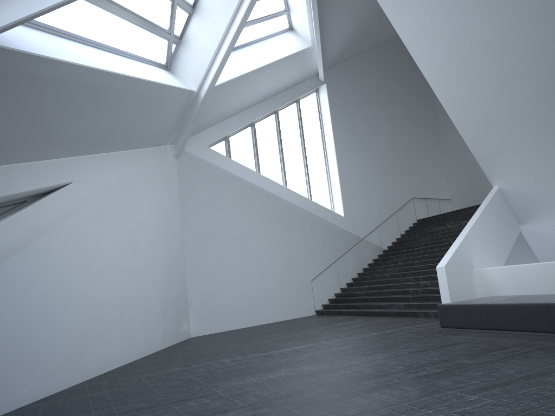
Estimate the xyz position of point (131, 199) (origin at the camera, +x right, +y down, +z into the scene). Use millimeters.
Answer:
(-3480, -213, 11450)

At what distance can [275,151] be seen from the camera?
18.9m

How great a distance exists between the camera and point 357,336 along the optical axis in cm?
1025

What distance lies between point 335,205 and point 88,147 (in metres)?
12.3

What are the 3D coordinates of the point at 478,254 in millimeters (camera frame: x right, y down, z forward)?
(5756, 1344, 13778)

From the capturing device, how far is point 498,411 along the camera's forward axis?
4.18m

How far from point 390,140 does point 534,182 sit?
885cm

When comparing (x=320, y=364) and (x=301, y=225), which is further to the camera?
(x=301, y=225)

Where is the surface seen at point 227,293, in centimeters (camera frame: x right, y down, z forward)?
(-160, 278, 1554)

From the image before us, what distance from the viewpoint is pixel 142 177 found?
12.3m

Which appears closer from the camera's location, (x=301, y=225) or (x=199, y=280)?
(x=199, y=280)

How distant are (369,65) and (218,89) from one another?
36.1 ft

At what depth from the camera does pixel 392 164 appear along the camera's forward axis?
22.8 metres

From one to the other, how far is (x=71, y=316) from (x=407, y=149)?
1914 centimetres

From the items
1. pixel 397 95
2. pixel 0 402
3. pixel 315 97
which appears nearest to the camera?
pixel 0 402

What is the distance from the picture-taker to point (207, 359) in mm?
9334

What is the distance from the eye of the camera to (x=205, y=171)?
1589 centimetres

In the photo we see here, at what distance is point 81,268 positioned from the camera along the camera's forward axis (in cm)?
885

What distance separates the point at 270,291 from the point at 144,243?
6.05m

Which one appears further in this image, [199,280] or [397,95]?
[397,95]

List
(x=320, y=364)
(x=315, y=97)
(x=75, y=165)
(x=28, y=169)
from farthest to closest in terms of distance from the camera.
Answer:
(x=315, y=97), (x=75, y=165), (x=28, y=169), (x=320, y=364)

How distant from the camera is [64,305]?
26.7ft

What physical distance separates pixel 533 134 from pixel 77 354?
1239cm
